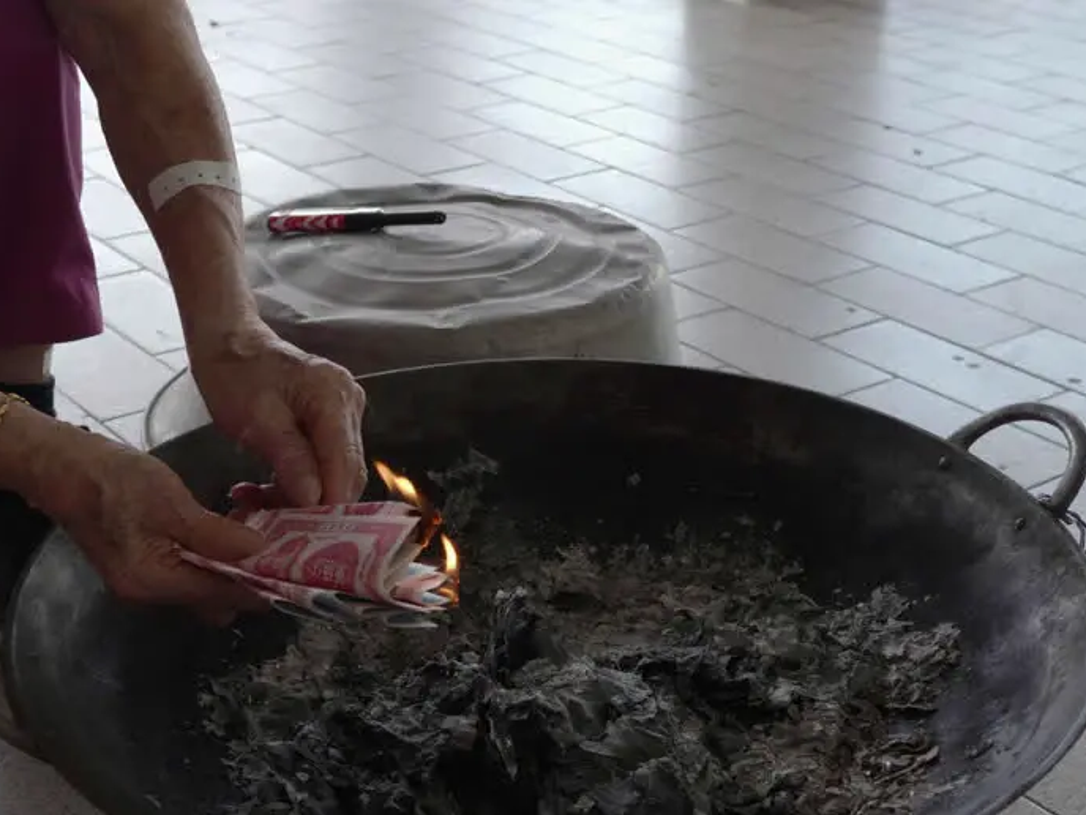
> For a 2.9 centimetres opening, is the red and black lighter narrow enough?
yes
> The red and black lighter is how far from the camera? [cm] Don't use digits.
one hundred seventy-five centimetres
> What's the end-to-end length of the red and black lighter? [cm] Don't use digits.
fourteen centimetres
